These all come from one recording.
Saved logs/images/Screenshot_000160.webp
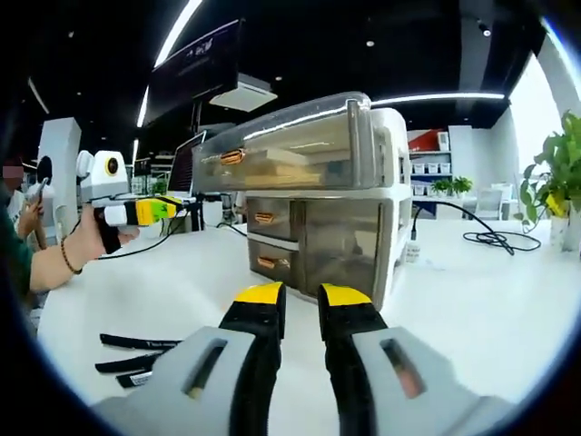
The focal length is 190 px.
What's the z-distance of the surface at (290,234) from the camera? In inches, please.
~9.7in
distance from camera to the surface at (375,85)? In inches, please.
~115.4in
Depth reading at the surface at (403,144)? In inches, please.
~9.9in
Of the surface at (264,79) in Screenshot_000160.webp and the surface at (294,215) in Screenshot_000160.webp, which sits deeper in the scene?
the surface at (264,79) in Screenshot_000160.webp
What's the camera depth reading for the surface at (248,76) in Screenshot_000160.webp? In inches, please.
~105.3in
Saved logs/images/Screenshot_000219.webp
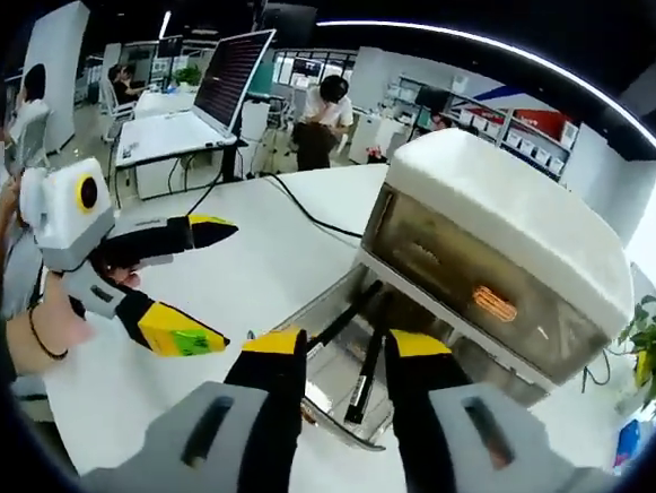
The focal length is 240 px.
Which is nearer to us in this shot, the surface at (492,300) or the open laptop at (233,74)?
the surface at (492,300)
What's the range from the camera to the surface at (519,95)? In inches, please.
~108.9in
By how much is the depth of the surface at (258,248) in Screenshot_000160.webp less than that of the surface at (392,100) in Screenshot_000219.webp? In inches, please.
169.7in
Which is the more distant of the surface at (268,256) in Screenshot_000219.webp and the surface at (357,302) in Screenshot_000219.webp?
the surface at (268,256) in Screenshot_000219.webp
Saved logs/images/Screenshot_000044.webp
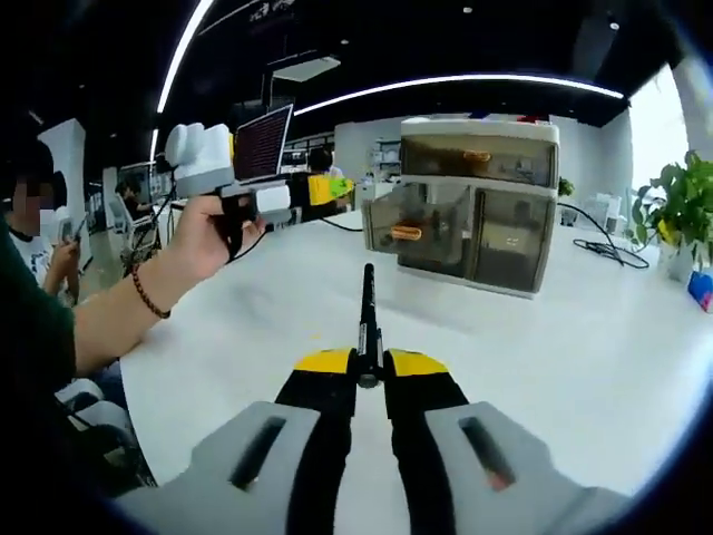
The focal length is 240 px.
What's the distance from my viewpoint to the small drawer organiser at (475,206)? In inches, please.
~11.3in
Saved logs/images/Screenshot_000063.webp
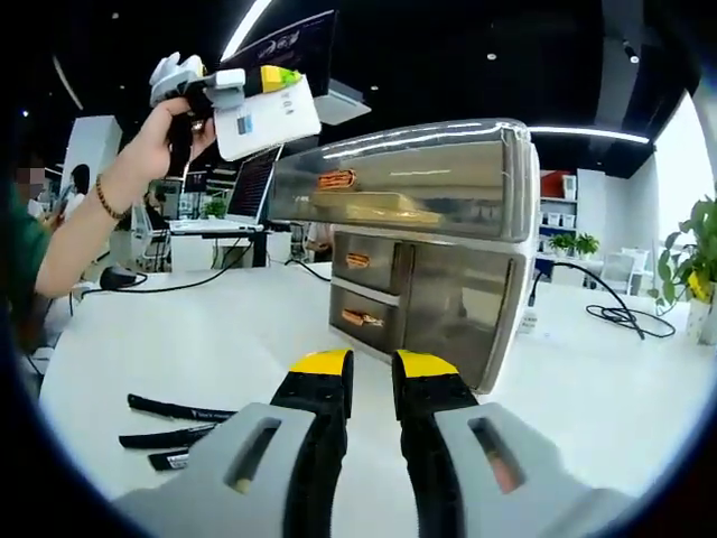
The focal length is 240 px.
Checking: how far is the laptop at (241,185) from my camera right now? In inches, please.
~29.4in
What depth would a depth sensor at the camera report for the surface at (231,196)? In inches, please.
~31.5in
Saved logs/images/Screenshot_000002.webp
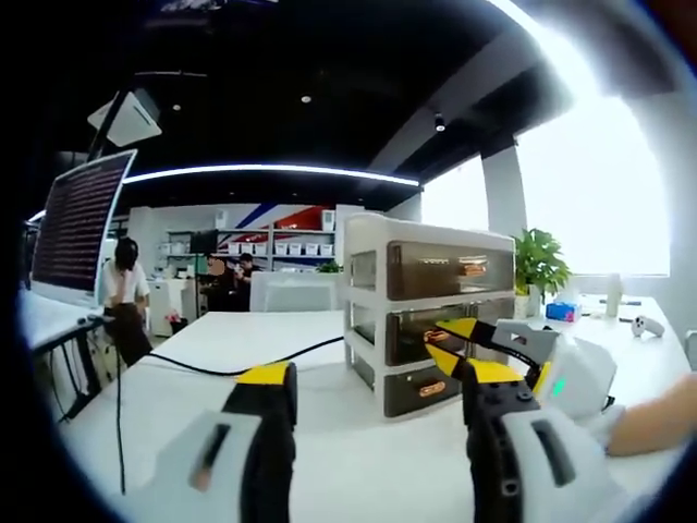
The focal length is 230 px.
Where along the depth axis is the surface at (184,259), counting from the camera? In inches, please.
~150.8in
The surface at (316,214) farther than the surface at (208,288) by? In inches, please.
~80.0in
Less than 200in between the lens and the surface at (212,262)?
yes
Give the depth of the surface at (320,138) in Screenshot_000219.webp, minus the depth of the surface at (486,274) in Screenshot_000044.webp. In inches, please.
60.7in
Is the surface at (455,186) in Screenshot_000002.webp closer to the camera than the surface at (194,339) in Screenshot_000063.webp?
no
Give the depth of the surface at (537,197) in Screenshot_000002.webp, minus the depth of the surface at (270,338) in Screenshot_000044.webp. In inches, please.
68.6in
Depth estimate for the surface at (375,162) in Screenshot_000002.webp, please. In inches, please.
~146.3in
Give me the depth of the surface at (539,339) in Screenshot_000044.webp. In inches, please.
~7.4in
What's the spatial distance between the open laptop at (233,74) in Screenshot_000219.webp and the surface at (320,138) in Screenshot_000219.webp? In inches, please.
~60.2in
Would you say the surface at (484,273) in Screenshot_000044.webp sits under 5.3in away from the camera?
no
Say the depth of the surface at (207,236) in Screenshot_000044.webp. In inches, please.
~7.7in
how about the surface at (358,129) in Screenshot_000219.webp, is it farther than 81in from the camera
yes
